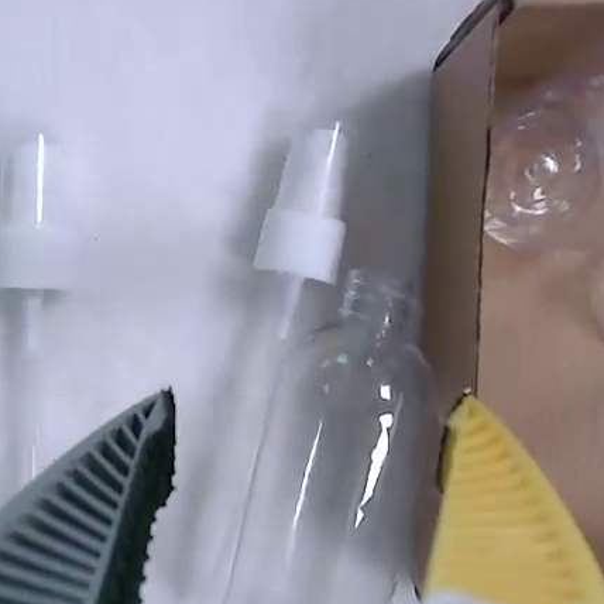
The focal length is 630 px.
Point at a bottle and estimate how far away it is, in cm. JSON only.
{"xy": [347, 398], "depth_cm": 19.2}
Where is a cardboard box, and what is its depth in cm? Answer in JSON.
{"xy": [511, 335], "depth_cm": 19.0}
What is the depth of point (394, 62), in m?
0.189
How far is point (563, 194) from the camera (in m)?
0.187
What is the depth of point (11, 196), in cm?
17.5
